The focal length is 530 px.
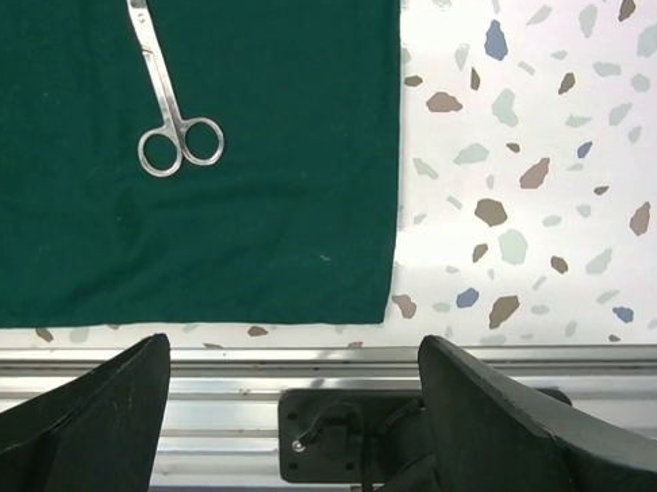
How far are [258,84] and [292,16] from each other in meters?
0.042

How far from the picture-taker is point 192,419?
367 mm

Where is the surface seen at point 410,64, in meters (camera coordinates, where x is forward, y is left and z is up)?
(0.322, -0.047, 0.106)

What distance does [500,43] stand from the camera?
32.1 cm

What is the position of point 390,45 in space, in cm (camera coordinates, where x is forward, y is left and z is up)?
(31.8, -3.5, 11.6)

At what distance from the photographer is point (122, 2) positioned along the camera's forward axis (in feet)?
1.014

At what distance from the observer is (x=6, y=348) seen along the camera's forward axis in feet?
1.154

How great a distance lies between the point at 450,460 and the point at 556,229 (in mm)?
261

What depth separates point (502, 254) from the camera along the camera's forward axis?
0.348 m

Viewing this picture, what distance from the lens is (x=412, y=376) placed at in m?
0.365

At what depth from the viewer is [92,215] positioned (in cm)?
33.2

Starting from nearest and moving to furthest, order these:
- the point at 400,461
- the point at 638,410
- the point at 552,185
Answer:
the point at 400,461 < the point at 552,185 < the point at 638,410

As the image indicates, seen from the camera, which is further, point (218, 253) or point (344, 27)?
point (218, 253)

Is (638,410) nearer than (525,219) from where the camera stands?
No

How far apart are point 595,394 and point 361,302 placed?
0.583ft

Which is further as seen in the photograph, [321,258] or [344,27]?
[321,258]

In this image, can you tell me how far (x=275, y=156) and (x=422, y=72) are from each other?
100mm

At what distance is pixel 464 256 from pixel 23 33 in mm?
300

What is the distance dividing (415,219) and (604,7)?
158 mm

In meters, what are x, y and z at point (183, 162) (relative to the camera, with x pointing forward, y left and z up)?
(0.328, 0.090, 0.051)

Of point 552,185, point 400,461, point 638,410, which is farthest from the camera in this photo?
point 638,410

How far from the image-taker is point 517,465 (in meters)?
0.084

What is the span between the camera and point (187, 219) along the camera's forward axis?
33.4 cm
